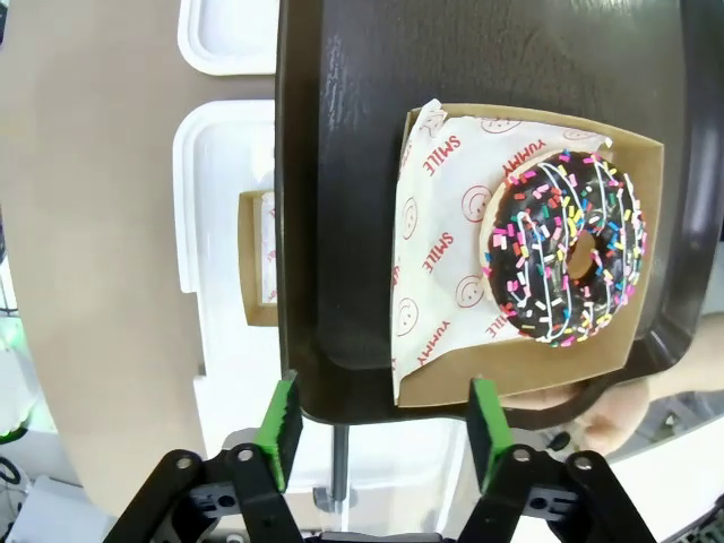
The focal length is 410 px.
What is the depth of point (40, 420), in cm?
56.4
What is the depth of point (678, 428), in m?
0.737
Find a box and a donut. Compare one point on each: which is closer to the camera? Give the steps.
Box: at (260, 308), depth: about 40.7 cm
Donut: at (567, 197), depth: about 15.2 cm
Comparison: 15.2 < 40.7
Answer: donut
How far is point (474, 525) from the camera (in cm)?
7.4
